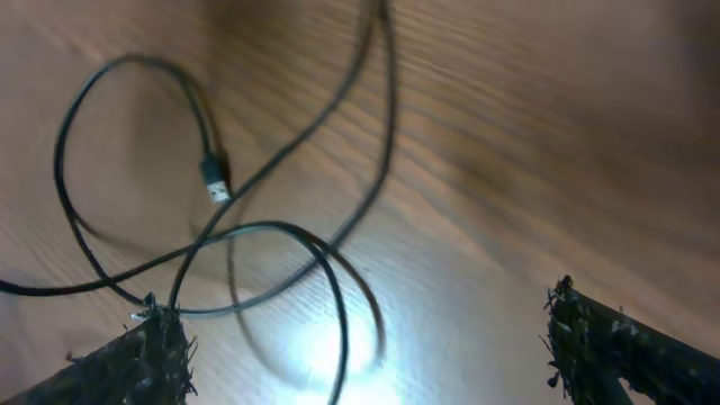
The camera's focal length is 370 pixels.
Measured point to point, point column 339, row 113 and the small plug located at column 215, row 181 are 3.9 inches apart.
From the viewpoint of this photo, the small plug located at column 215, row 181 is 10.0 inches away.
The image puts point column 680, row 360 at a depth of 2.3 inches.
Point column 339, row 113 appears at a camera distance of 9.3 inches.
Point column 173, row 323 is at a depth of 3.6 inches.
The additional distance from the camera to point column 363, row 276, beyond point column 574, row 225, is 1.3 inches.
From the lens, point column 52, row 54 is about 12.8 inches away.
